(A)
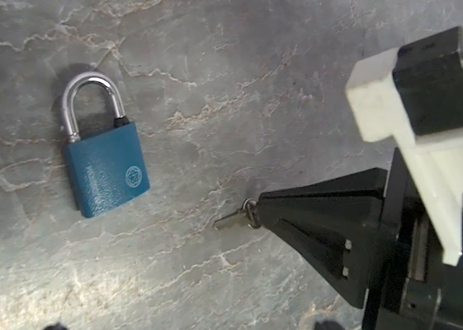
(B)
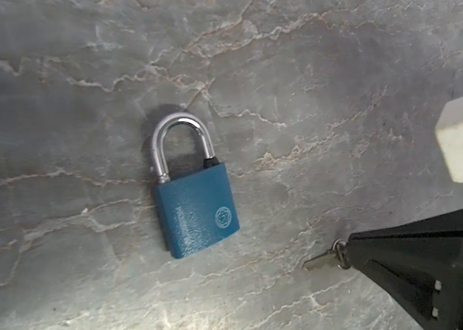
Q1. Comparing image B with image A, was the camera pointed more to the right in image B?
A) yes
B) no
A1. B)

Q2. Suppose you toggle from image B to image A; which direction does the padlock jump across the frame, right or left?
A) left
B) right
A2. A)

